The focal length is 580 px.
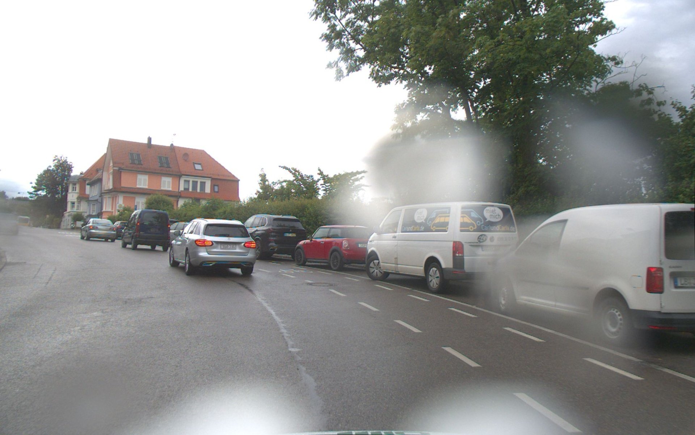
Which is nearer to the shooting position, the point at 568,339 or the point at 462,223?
the point at 568,339

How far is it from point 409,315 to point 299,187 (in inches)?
1051

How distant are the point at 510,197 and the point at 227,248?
10582mm

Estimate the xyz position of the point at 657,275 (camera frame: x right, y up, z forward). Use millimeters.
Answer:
(3613, -695, 6935)

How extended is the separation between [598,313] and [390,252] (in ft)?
24.7

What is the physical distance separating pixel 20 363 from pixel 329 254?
13.2 m

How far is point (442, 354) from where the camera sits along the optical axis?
698 centimetres

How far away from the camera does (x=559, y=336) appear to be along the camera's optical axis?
27.3 ft

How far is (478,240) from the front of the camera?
12619 mm

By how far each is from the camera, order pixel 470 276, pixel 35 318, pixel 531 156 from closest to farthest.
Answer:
pixel 35 318
pixel 470 276
pixel 531 156

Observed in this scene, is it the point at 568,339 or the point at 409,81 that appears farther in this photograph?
the point at 409,81

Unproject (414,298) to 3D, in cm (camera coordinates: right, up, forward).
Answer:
(131, -171, 1244)

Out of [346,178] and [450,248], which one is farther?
[346,178]

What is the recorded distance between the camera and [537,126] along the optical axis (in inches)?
681

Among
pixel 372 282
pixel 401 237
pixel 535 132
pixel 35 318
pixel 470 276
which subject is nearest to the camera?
pixel 35 318

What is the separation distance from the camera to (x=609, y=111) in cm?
1716

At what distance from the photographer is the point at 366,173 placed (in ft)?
121

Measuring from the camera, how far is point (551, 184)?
655 inches

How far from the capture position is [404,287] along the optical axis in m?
14.6

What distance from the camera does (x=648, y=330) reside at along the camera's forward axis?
7.19 metres

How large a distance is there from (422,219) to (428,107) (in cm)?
514

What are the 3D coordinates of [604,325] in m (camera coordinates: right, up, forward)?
(3.36, -1.42, 7.84)

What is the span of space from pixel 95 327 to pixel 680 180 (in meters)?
11.6
